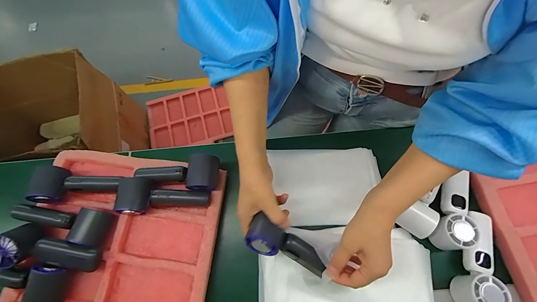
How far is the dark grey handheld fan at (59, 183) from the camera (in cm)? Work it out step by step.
Opposite edges: (31, 175), (116, 190)
Real size ≈ 15.5 cm
Size in the image = √((116 - 31)² + (190 - 175)²) = 86 px
Focal length ≈ 250 px
Depth = focal length × real size / size in the image = 250 × 15.5 / 86 = 45.1 cm
